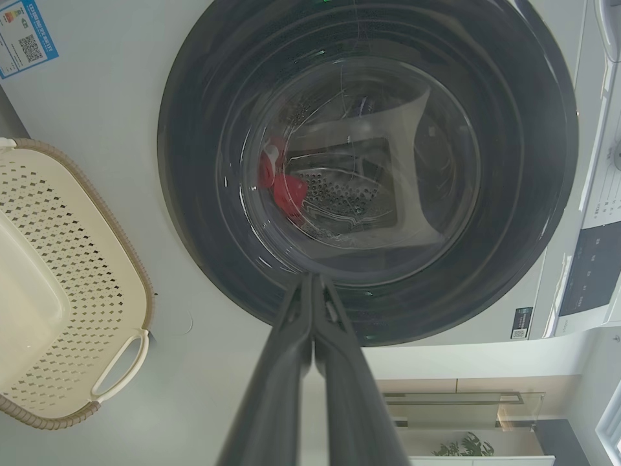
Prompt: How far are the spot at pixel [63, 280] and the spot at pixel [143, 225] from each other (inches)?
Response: They're about 4.9in apart.

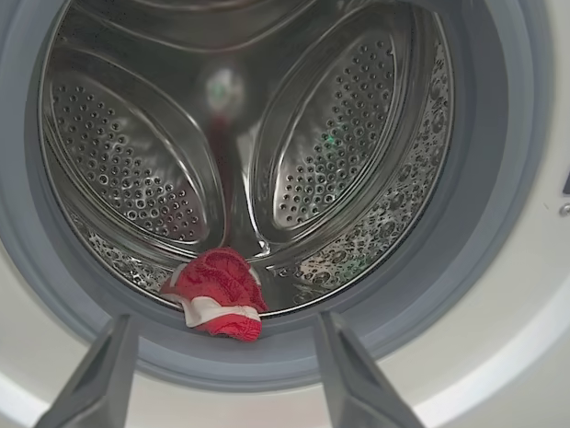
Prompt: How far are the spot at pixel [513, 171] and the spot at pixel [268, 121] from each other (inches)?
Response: They're about 13.7in apart.

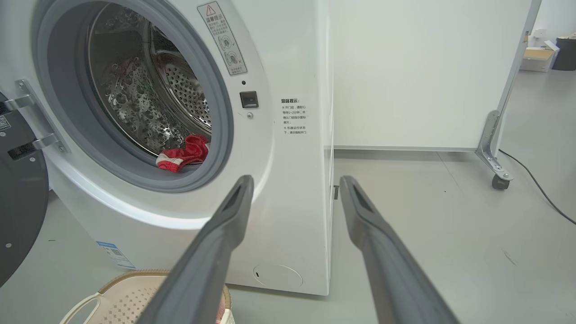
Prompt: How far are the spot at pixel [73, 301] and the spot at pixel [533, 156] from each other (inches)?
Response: They're about 63.5in apart.

